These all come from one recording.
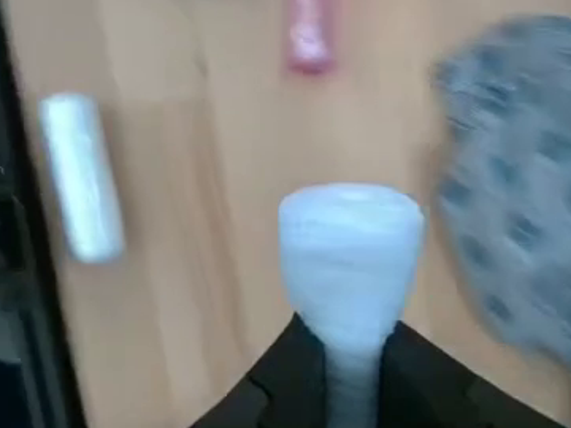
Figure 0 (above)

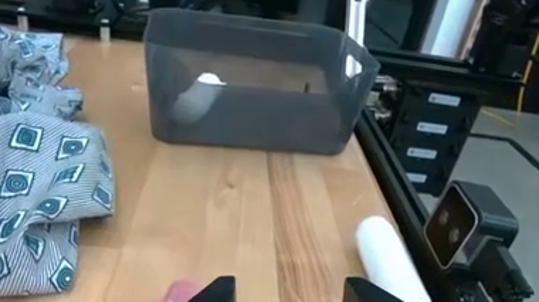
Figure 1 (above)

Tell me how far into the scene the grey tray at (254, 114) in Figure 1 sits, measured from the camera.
35.0 cm

